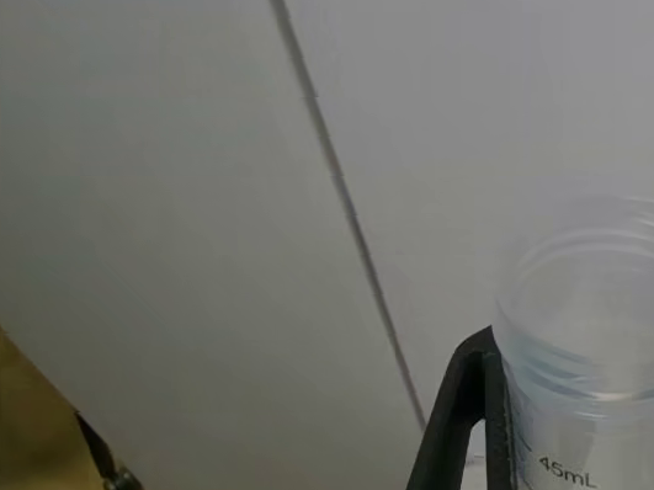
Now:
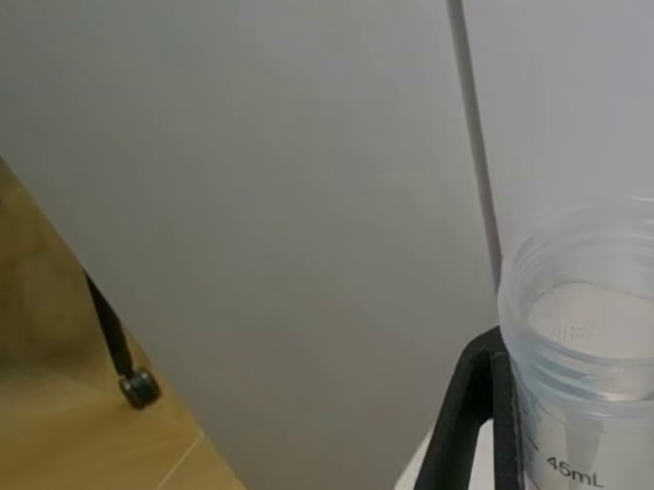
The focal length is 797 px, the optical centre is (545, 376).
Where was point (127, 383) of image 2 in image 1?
[111, 484]
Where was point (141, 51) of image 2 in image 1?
[145, 305]
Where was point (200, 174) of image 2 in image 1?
[192, 376]
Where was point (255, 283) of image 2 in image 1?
[239, 443]
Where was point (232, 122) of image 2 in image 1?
[218, 349]
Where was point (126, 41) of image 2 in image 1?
[134, 300]
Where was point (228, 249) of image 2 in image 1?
[216, 421]
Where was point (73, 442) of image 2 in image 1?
out of view
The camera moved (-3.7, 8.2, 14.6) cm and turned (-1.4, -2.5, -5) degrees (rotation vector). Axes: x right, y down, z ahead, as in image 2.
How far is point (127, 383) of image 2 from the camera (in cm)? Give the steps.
Same point in image 1: (111, 484)
Lens distortion: small
With the camera's turn undone = (111, 484) rotated by (1.4, 2.5, 5) degrees = (149, 426)
Shift in y = 426 − 383 = 43 px
Pixels from centre = 426 − 376 = 50 px
Depth = (focal length × move down − pixels from centre × move ahead) / shift = (797 × 8.2 − 50 × 14.6) / 43 = (6535.4 − 730) / 43 = 5805.4 / 43 = 135.0 cm
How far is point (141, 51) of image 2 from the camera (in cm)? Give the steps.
Same point in image 1: (145, 305)
Lens distortion: small
With the camera's turn undone = (145, 305) rotated by (1.4, 2.5, 5) degrees = (195, 254)
Shift in y = 254 − 51 = 203 px
Pixels from centre = 254 − 376 = -122 px
Depth = (focal length × move down − pixels from centre × move ahead) / shift = (797 × 8.2 − (-122) × 14.6) / 203 = (6535.4 − (-1781.2)) / 203 = 8316.6 / 203 = 41.0 cm
